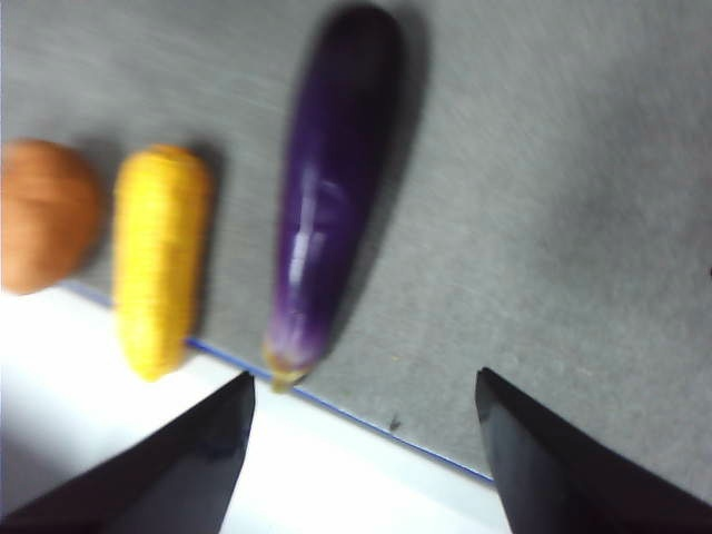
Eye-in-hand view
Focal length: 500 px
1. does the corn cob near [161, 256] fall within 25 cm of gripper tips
yes
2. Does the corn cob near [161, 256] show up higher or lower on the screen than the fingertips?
higher
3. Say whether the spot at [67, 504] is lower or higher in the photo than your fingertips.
lower
